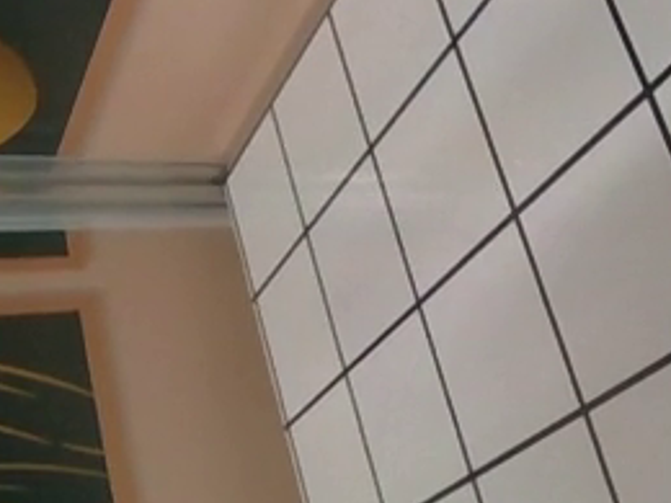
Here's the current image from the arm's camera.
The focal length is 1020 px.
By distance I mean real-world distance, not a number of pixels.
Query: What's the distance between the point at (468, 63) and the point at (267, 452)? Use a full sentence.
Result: Taking depth into account, the point at (468, 63) and the point at (267, 452) are 35.6 cm apart.
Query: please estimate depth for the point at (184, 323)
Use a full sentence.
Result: The point at (184, 323) sits 80.8 cm from the camera.
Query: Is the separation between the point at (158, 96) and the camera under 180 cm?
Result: yes
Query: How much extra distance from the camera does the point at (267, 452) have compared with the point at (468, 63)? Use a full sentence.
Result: The difference in camera distance, the point at (267, 452) minus the point at (468, 63), is 23.4 cm.
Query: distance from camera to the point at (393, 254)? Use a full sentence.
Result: In camera coordinates, the point at (393, 254) has a depth of 58.4 cm.
